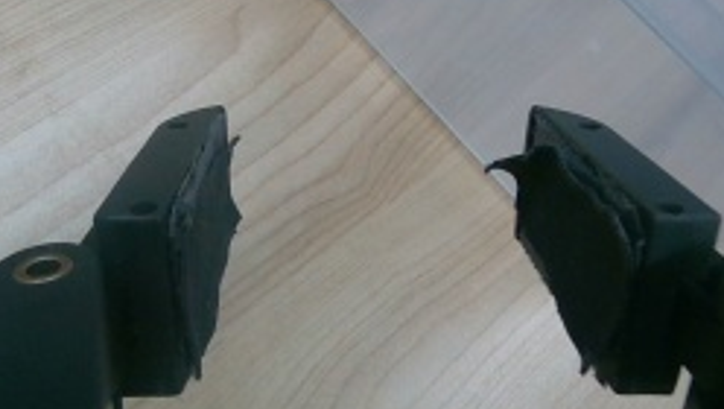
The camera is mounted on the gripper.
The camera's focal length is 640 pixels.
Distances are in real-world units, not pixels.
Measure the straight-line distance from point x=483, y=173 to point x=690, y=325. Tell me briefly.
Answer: It's about 5.4 in.
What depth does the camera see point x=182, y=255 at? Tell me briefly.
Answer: Roughly 3.1 in.
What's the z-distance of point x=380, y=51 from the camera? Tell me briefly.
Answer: Close to 8.6 in.
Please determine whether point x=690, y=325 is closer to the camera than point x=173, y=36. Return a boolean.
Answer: true
